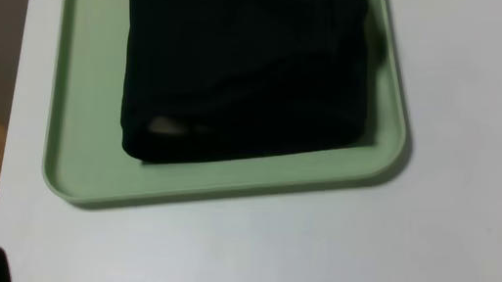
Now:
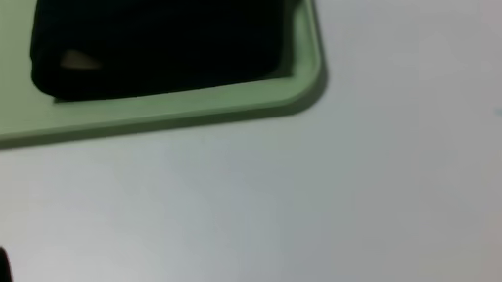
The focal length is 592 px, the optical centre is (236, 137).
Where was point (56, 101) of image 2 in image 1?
[145, 163]
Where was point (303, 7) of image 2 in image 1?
[387, 68]
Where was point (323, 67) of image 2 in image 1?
[408, 137]
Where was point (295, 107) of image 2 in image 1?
[379, 177]
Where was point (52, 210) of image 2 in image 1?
[142, 274]
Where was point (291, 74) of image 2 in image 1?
[374, 143]
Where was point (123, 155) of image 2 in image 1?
[209, 221]
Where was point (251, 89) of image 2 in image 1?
[334, 157]
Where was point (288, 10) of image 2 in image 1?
[371, 74]
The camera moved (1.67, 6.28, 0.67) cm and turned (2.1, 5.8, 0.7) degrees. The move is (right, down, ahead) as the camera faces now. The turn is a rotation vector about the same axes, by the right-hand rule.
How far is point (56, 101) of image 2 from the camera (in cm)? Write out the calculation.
Same point in image 1: (145, 163)
Lens distortion: small
Without the rotation = (145, 163) rotated by (-2.1, -5.8, -0.7) degrees = (83, 187)
Shift in y = 187 − 101 = 86 px
Pixels from centre = 187 − 137 = 50 px
Depth = (focal length × move down − pixels from centre × move ahead) ÷ shift = (592 × 6.28 − 50 × 0.67) ÷ 86 = (3717.76 − 33.5) ÷ 86 = 3684.26 ÷ 86 = 42.8 cm
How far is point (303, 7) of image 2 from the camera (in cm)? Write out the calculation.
Same point in image 1: (387, 68)
Lens distortion: small
Without the rotation = (387, 68) rotated by (-2.1, -5.8, -0.7) degrees = (323, 90)
Shift in y = 90 − 7 = 83 px
Pixels from centre = 90 − 137 = -47 px
Depth = (focal length × move down − pixels from centre × move ahead) ÷ shift = (592 × 6.28 − (-47) × 0.67) ÷ 83 = (3717.76 − (-31.49)) ÷ 83 = 3749.25 ÷ 83 = 45.2 cm
